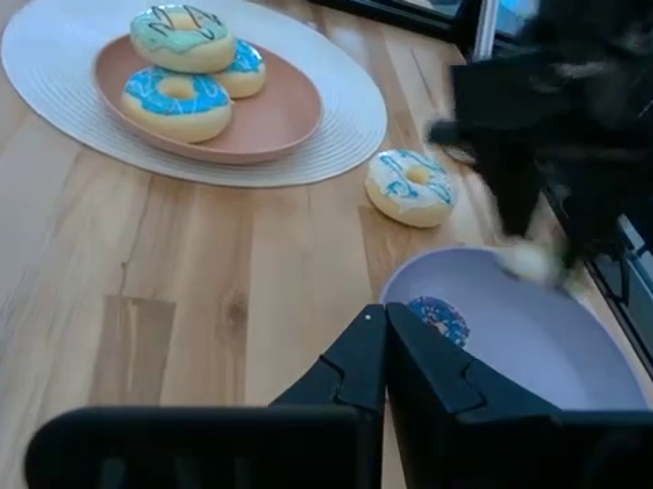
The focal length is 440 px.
The cream donut at (408, 188) wider than 4 cm? Answer yes or no. -> yes
Toward which side of the frame must the pale donut at (182, 38) be moved to get to the tiny purple donut at (430, 307)? Say left or right. -> right
In the wrist camera's frame, what's the left/right, up/down and forward/back translation from the cream donut at (408, 188) to the pale donut at (182, 38)? -> 18.2 cm left; 11.6 cm up; 2.2 cm back
Image-space vertical direction of the tiny purple donut at (430, 307) relative to the pale donut at (182, 38): up or down? -> down
